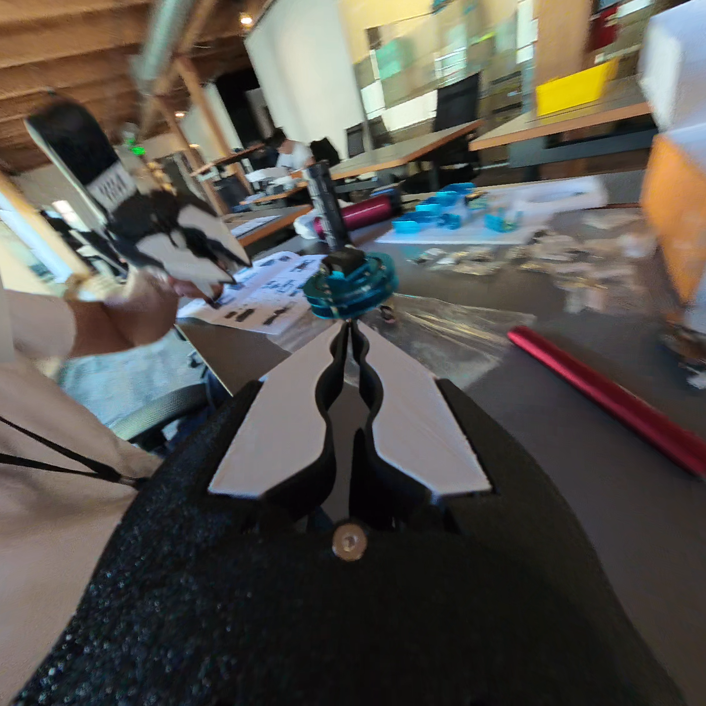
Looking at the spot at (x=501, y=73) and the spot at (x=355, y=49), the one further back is the spot at (x=355, y=49).
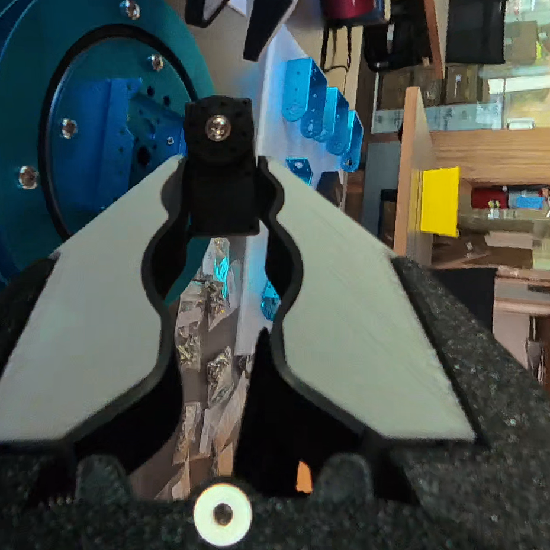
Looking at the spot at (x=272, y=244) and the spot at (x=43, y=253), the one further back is the spot at (x=43, y=253).
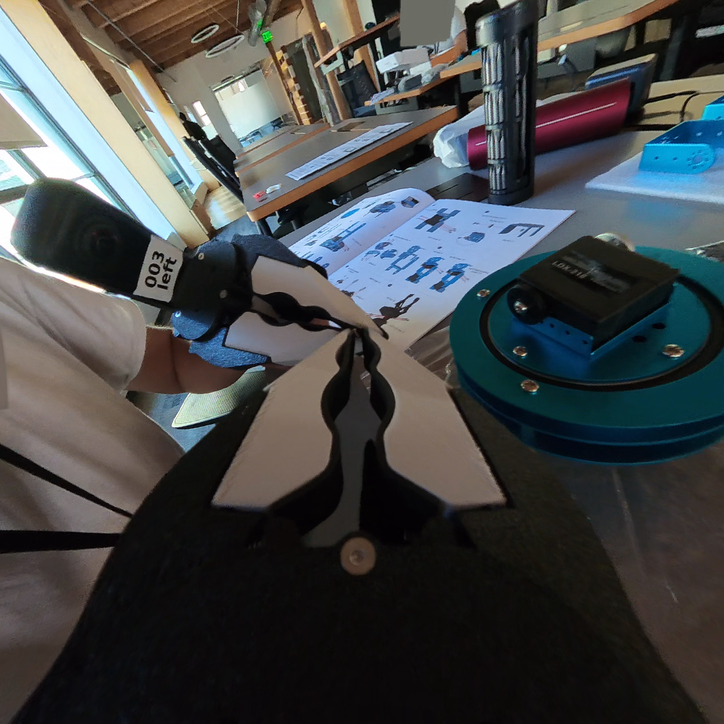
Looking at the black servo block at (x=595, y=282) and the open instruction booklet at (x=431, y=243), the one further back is the open instruction booklet.
